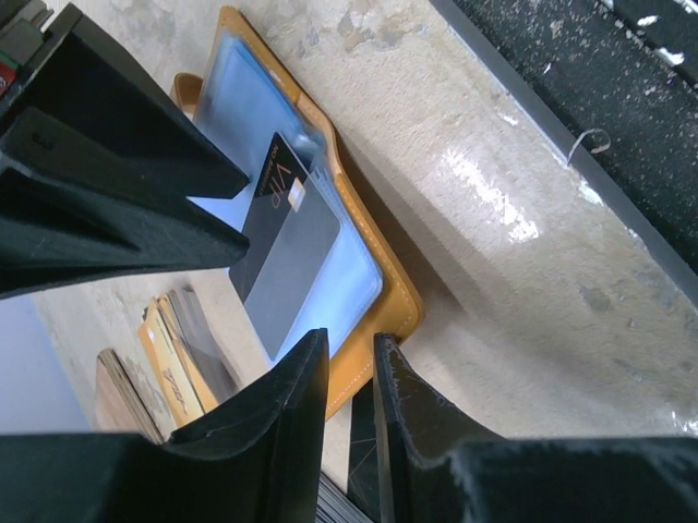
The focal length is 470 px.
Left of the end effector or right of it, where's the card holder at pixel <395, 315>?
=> right
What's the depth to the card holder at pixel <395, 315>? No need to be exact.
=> 15 centimetres
